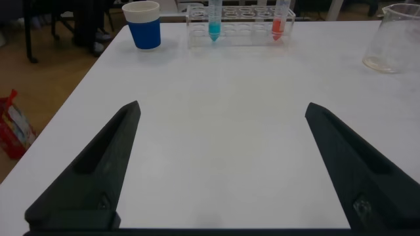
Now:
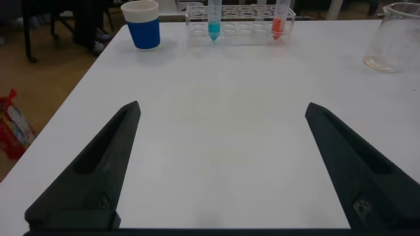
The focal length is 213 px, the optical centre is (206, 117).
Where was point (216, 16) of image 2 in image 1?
[217, 17]
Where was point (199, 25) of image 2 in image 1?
[199, 25]
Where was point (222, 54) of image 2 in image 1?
[223, 54]
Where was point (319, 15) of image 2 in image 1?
[319, 16]
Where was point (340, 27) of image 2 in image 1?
[340, 28]
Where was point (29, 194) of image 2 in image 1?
[31, 193]
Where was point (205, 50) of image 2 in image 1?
[205, 50]
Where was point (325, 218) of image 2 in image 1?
[325, 217]
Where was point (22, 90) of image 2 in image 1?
[23, 90]
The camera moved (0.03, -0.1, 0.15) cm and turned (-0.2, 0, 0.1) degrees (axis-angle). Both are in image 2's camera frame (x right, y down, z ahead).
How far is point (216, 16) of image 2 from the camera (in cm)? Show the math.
Same point in image 1: (217, 17)
Lens distortion: small
With the camera's turn undone = (217, 17) rotated by (0.2, 0, -0.1) degrees = (217, 16)
Disparity in x = 217 − 216 = 1 px, too small to triangulate
Depth by eye ≈ 45.6 cm
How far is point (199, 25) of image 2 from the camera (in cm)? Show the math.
Same point in image 1: (199, 25)
Lens distortion: small
With the camera's turn undone = (199, 25) rotated by (0.2, 0, -0.1) degrees = (199, 24)
Disparity in y = 24 − 25 = -1 px, too small to triangulate
Depth by eye ≈ 55.8 cm
